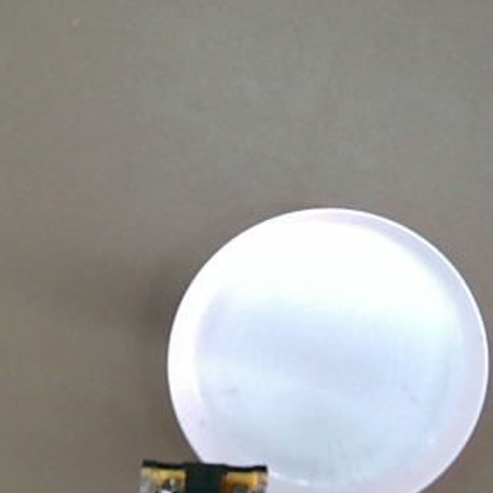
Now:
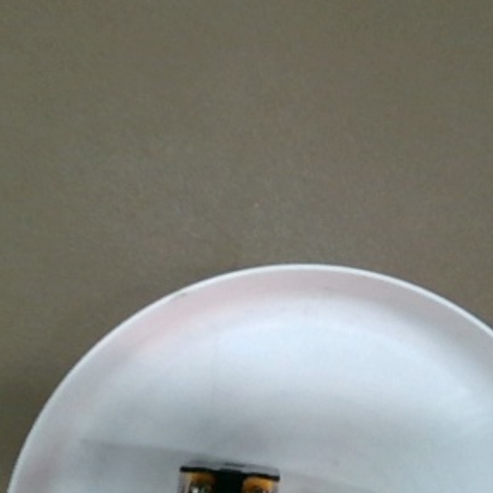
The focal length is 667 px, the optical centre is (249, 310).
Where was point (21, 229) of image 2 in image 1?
[184, 171]
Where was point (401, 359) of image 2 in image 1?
[390, 261]
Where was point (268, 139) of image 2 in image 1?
[328, 129]
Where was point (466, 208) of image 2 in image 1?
[438, 178]
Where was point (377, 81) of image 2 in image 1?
[395, 98]
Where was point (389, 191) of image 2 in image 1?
[395, 164]
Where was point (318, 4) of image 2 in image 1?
[365, 49]
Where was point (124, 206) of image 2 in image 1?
[243, 162]
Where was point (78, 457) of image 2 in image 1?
[211, 300]
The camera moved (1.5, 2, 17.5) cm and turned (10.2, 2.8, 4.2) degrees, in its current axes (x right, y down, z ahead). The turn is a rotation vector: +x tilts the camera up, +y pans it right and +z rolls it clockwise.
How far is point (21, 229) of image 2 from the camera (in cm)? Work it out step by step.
Same point in image 1: (184, 171)
Lens distortion: small
With the camera's turn undone = (184, 171) rotated by (-10.2, -2.8, -4.2) degrees = (147, 297)
Shift in x = 147 − 21 = 126 px
Pixels from centre = 147 − 249 = -102 px
Depth = (focal length × move right − pixels from centre × move ahead) ÷ shift = (667 × 1.5 − (-102) × 17.5) ÷ 126 = (1000.5 − (-1785)) ÷ 126 = 2785.5 ÷ 126 = 22.1 cm
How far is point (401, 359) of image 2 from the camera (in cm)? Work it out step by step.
Same point in image 1: (390, 261)
Lens distortion: small
With the camera's turn undone = (390, 261) rotated by (-10.2, -2.8, -4.2) degrees = (357, 371)
Shift in x = 357 − 401 = -44 px
Pixels from centre = 357 − 249 = 108 px
Depth = (focal length × move right − pixels from centre × move ahead) ÷ shift = (667 × 1.5 − 108 × 17.5) ÷ (-44) = (1000.5 − 1890) ÷ (-44) = -889.5 ÷ (-44) = 20.2 cm
